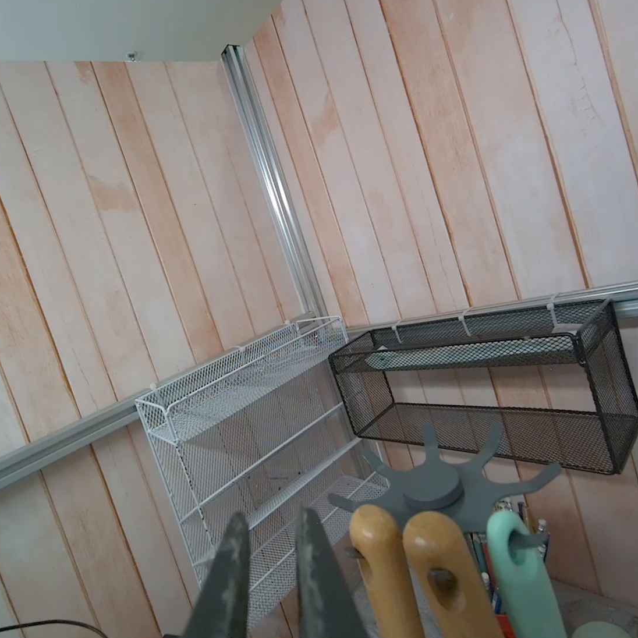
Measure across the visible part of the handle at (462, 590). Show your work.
Real span ≈ 2.1 cm
Edge pixels: (430, 604), (482, 582)
Apparent span = √((482 - 430)² + (604 - 582)²) = 56 px
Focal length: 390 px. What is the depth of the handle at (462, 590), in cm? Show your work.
Distance = focal length · real span / apparent span = 390 · 2.1 / 56 = 14.6 cm
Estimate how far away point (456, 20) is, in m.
0.505
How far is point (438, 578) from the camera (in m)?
0.151
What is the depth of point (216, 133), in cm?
76.6
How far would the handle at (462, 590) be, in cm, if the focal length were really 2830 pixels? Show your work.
Distance = focal length · real span / apparent span = 2830 · 2.1 / 56 = 106.1 cm
